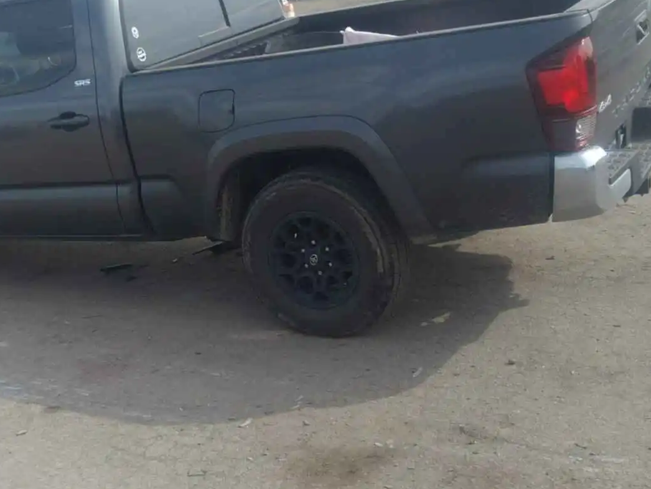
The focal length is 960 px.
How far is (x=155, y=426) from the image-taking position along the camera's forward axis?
4472 mm

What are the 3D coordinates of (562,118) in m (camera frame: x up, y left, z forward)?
(0.56, -1.05, 4.35)

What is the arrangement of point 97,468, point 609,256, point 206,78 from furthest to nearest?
point 609,256
point 206,78
point 97,468

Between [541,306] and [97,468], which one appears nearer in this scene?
[97,468]

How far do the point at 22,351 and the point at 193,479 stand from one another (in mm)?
1988

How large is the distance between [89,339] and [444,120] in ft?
8.15

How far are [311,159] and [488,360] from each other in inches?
53.9

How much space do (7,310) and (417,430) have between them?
10.5ft

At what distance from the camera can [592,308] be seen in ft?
17.1

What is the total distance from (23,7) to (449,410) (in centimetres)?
341

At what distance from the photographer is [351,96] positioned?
4.67 m

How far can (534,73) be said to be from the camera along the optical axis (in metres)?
4.30

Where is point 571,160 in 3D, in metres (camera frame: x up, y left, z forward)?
(0.38, -1.10, 4.40)

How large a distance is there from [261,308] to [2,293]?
6.62ft

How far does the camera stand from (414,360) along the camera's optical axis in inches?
191

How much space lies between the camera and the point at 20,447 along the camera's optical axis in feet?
14.4

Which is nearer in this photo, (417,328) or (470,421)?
(470,421)

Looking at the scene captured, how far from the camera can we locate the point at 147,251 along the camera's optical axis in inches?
282

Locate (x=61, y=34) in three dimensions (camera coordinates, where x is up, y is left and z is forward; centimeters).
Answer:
(120, 151, 549)

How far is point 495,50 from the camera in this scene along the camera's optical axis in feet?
14.3

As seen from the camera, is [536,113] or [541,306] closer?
[536,113]

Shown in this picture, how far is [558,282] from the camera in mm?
5610

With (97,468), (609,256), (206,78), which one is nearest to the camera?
(97,468)
